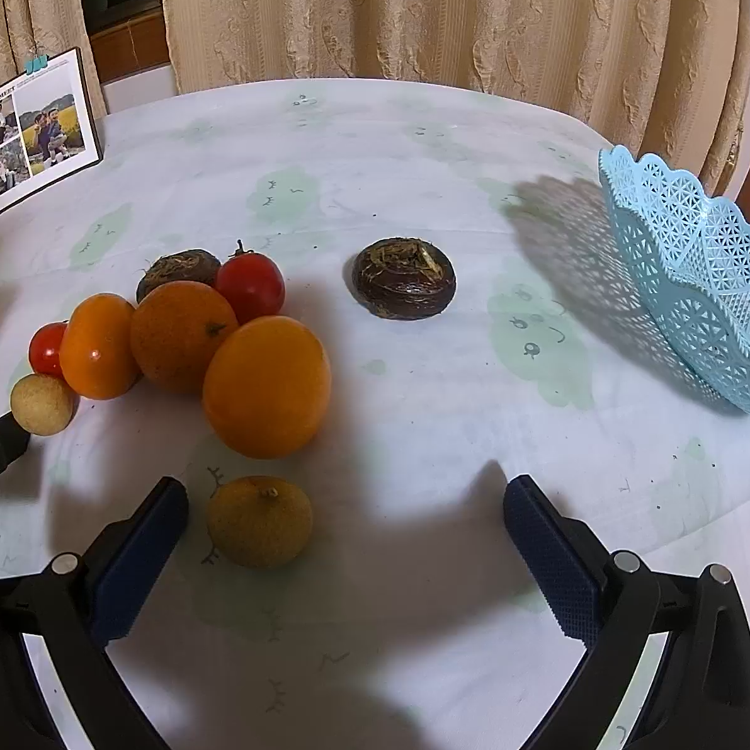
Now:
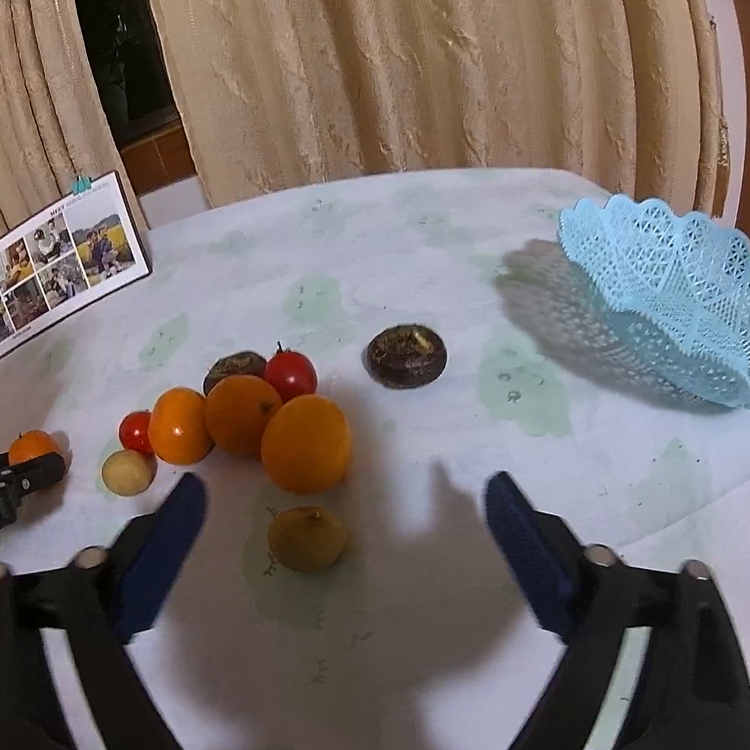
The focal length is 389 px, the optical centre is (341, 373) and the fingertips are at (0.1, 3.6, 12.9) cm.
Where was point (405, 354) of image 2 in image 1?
[406, 275]
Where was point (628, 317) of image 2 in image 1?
[687, 290]
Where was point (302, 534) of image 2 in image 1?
[254, 519]
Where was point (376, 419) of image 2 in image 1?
[360, 357]
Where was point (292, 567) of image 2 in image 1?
[239, 561]
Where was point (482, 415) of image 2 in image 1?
[496, 365]
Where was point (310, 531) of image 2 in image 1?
[265, 514]
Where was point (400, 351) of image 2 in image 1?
[401, 271]
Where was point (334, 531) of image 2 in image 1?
[297, 514]
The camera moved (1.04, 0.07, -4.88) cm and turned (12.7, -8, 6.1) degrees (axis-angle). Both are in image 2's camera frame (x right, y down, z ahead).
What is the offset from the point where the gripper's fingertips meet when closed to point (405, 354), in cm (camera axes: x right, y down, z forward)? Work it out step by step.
In image 1: (406, 275)
Lens distortion: small
With the camera's turn undone = (406, 275) rotated by (-12.7, 8, -6.1) degrees = (454, 352)
Shift in x = 454 - 405 = 49 px
Pixels from centre = 454 - 341 = 113 px
Depth = (focal length · move right - pixels from centre · move ahead) / shift = (389 · 1.04 - 113 · (-4.88)) / 49 = (404.56 - (-551.44)) / 49 = 956 / 49 = 19.5 cm
Right of the camera = (x - centre x) · depth / focal length = (405 - 341) · 19.5 / 389 = 3.2 cm
Down from the camera = (y - centre y) · depth / focal length = (354 - 373) · 19.5 / 389 = -1.0 cm
From the fingertips = (right, down, depth) - fingertips = (3.2, -1.0, 19.5) - (0.1, 3.6, 12.9) = (3.1, -4.6, 6.6) cm
If I closed now, would that point be between the fingertips? no
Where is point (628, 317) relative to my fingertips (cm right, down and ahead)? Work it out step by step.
In image 1: (687, 290)
Lens distortion: too large to triangulate
Depth ≈ 13.1 cm
Right of the camera ≈ 12.3 cm
Down from the camera ≈ -2.4 cm
From the fingertips = (right, down, depth) - fingertips = (12.3, -2.4, 13.1) - (0.1, 3.6, 12.9) = (12.2, -6.0, 0.2) cm
If I closed now, would that point be between the fingertips? no
